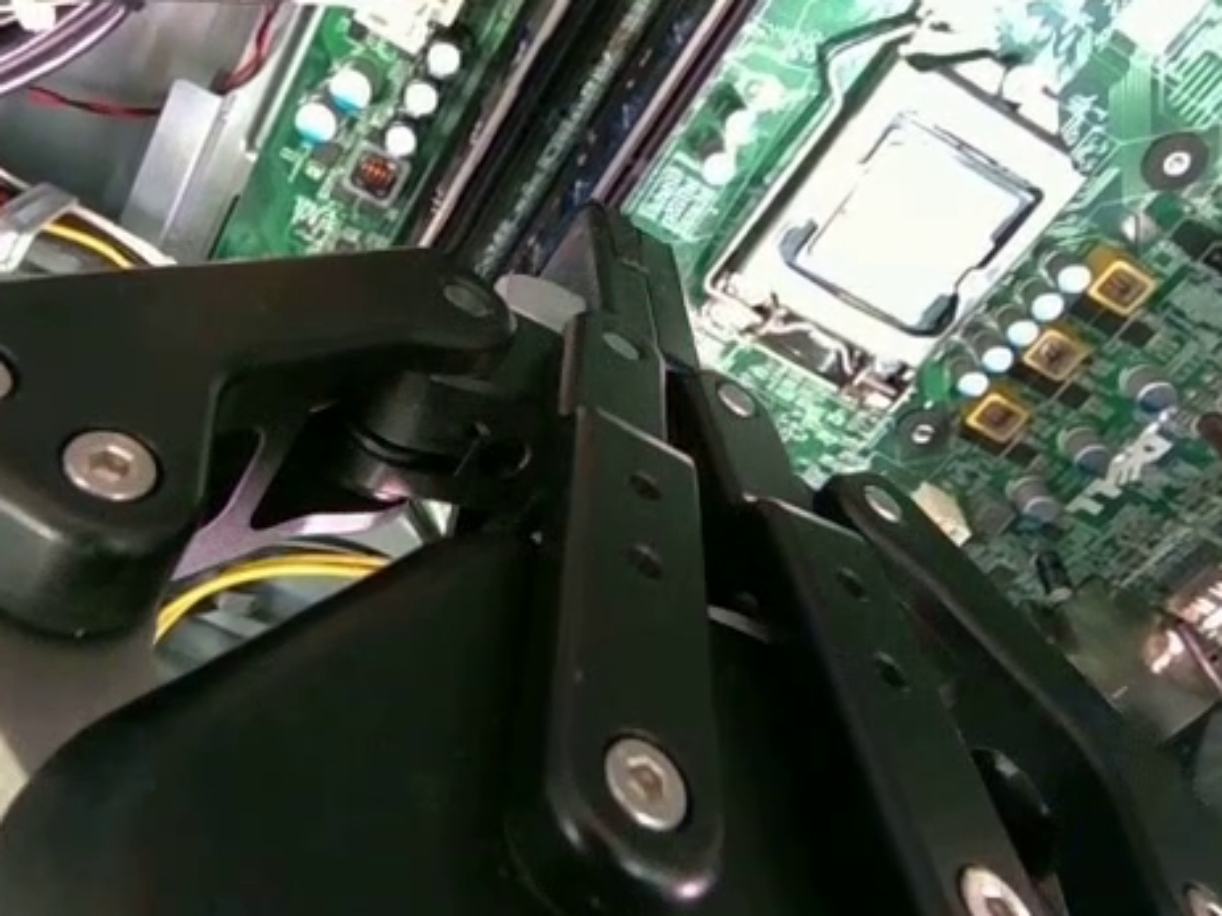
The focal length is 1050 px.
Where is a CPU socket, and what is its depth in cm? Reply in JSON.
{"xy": [914, 201], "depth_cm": 20.3}
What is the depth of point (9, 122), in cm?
22.5
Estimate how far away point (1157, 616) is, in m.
0.26
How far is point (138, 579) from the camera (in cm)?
7.2
